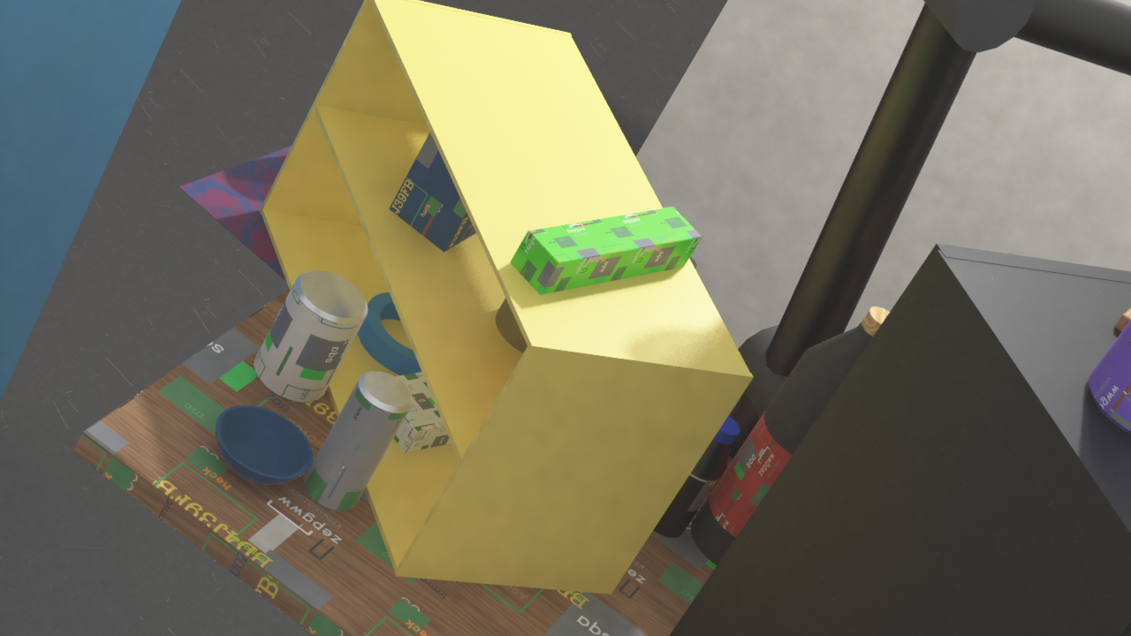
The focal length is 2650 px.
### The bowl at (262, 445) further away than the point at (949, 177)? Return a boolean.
False

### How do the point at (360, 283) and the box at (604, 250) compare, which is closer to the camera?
box at (604, 250)

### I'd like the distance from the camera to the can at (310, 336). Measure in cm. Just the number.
247

